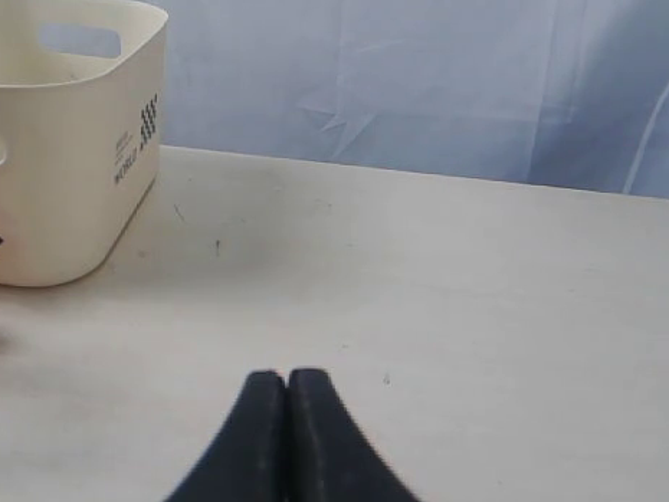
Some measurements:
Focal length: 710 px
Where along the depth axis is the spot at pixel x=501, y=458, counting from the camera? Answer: 38.5 centimeters
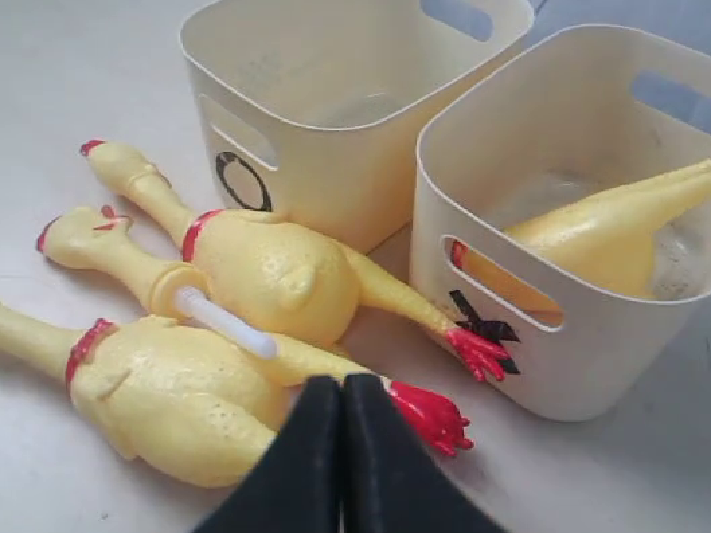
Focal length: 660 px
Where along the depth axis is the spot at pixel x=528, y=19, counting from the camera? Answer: 49.9 centimeters
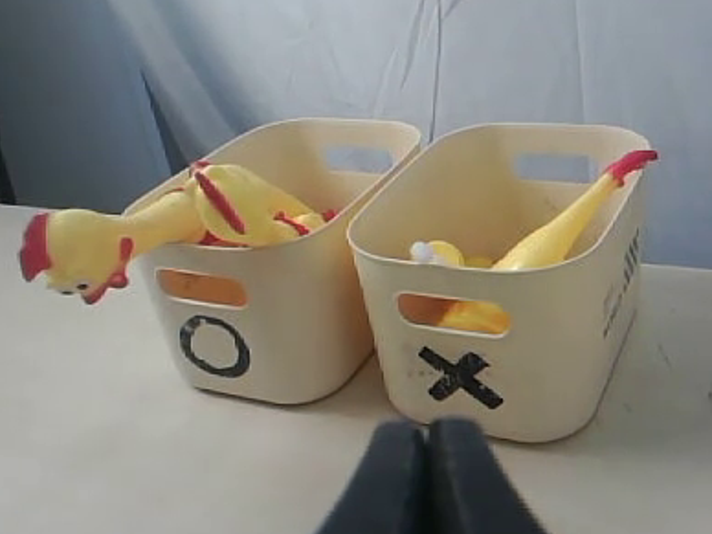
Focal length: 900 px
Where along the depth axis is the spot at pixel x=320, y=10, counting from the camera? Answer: 105.2 centimeters
